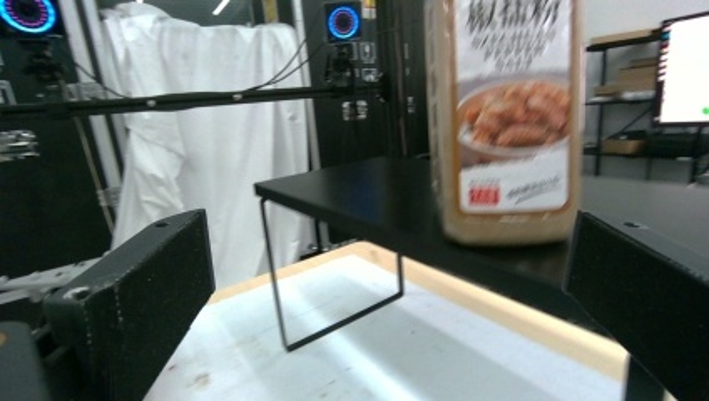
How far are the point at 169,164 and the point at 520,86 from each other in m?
1.729

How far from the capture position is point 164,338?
7.4 centimetres

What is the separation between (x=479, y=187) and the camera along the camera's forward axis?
18.3 centimetres

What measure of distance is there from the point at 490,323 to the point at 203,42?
1854mm

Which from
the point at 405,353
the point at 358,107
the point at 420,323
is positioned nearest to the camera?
the point at 405,353

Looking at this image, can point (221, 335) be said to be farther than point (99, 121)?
No

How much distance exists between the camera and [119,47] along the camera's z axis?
153.9cm

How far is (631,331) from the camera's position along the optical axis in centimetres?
7.4

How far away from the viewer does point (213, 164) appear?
1798mm

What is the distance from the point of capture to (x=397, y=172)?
1.360ft

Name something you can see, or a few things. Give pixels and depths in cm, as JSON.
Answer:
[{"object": "jar", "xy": [510, 117], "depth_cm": 17.4}]

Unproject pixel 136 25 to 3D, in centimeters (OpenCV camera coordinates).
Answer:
(-95.1, -76.1, 157.5)

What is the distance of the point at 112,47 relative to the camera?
60.84 inches

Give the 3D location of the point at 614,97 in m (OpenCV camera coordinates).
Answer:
(1.809, -0.711, 2.504)

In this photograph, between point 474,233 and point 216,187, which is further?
point 216,187

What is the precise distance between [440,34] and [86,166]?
70.75 inches

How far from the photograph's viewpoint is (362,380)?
1.317ft

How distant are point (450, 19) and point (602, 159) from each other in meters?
3.279
